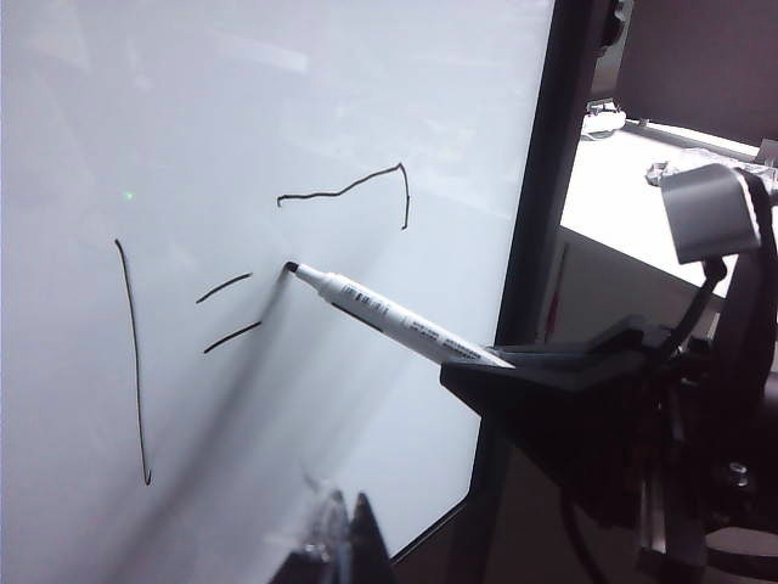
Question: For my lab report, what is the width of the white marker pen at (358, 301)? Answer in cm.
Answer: 1.4

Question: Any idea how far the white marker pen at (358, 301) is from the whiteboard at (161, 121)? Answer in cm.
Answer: 10.8

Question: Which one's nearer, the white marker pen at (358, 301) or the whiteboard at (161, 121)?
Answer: whiteboard

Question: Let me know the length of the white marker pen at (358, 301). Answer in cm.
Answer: 10.2

